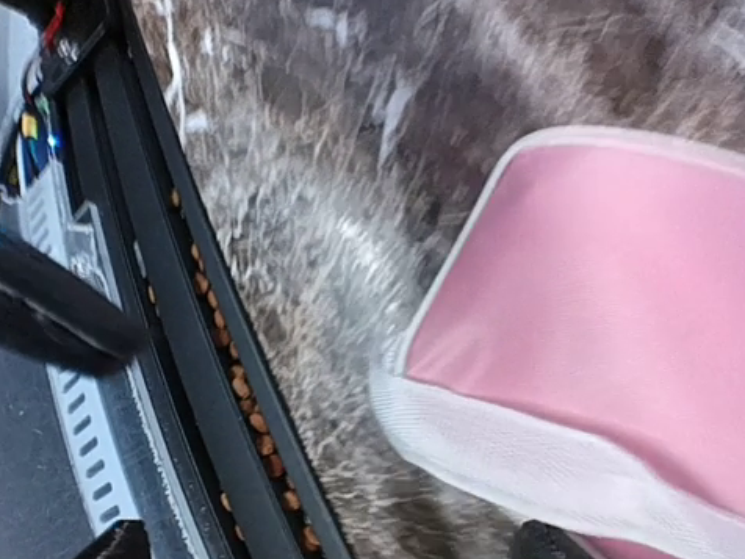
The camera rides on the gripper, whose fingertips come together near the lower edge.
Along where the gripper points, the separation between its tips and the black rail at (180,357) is one hundred five millimetres.
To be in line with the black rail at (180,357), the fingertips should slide fifty-eight millimetres left.
